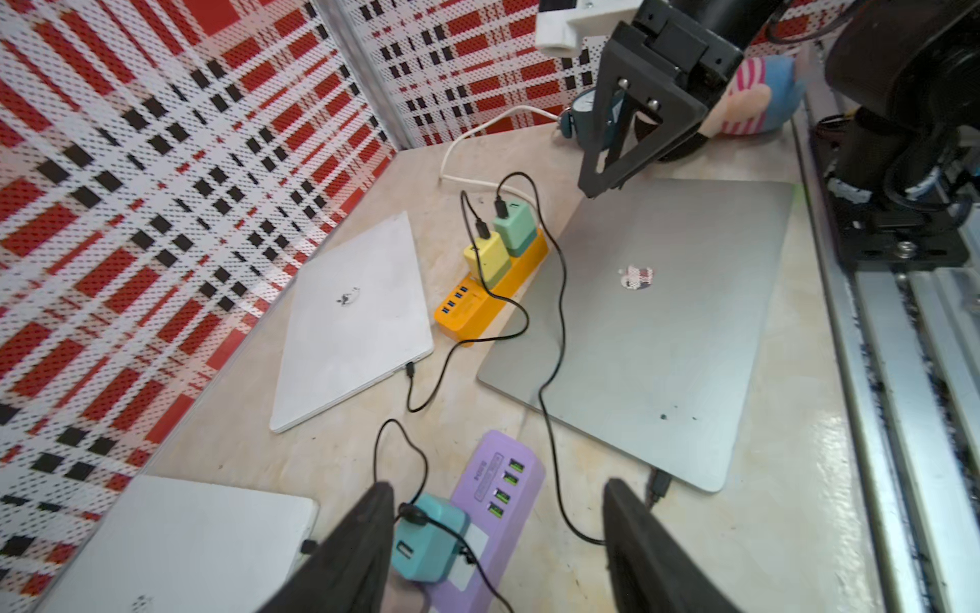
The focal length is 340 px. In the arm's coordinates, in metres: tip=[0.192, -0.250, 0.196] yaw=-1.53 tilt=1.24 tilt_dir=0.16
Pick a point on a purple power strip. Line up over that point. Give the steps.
Purple power strip: pixel (488, 486)
Where the gripper would land: (594, 580)
Offset right in the image ~ -0.063 m
Offset up in the image ~ 0.052 m
Image right, in the arm's axes = (cos(yaw), sin(yaw)) = (cos(-1.53), sin(-1.53)) = (0.041, -0.999)
Image up, in the arm's axes = (-sin(yaw), cos(yaw)) = (0.999, 0.041)
Move = offset right * image right + offset up * image up = -0.063 * (0.041, -0.999) + 0.052 * (0.999, 0.041) = (0.049, 0.065) m
New position = tip + move = (0.192, -0.250) + (0.049, 0.065) = (0.241, -0.185) m
Length of the move = sqrt(0.049**2 + 0.065**2) = 0.081 m
Already lined up (within 0.02 m)? 0.081 >= 0.02, so no
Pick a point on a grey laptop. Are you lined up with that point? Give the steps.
Grey laptop: pixel (671, 248)
Where the gripper would land: (594, 580)
Offset right in the image ~ 0.129 m
Offset up in the image ~ 0.246 m
Image right, in the arm's axes = (cos(yaw), sin(yaw)) = (cos(-1.53), sin(-1.53)) = (0.041, -0.999)
Image up, in the arm's axes = (-sin(yaw), cos(yaw)) = (0.999, 0.041)
Move = offset right * image right + offset up * image up = 0.129 * (0.041, -0.999) + 0.246 * (0.999, 0.041) = (0.251, -0.119) m
New position = tip + move = (0.192, -0.250) + (0.251, -0.119) = (0.443, -0.369) m
Length of the move = sqrt(0.251**2 + (-0.119)**2) = 0.278 m
Lined up (within 0.02 m)? 0.278 >= 0.02, so no
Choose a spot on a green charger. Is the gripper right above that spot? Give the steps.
Green charger: pixel (515, 224)
Where the gripper would land: (594, 580)
Offset right in the image ~ -0.017 m
Offset up in the image ~ 0.280 m
Image right, in the arm's axes = (cos(yaw), sin(yaw)) = (cos(-1.53), sin(-1.53)) = (0.041, -0.999)
Image up, in the arm's axes = (-sin(yaw), cos(yaw)) = (0.999, 0.041)
Move = offset right * image right + offset up * image up = -0.017 * (0.041, -0.999) + 0.280 * (0.999, 0.041) = (0.279, 0.028) m
New position = tip + move = (0.192, -0.250) + (0.279, 0.028) = (0.471, -0.222) m
Length of the move = sqrt(0.279**2 + 0.028**2) = 0.280 m
Lined up (within 0.02 m)? 0.280 >= 0.02, so no
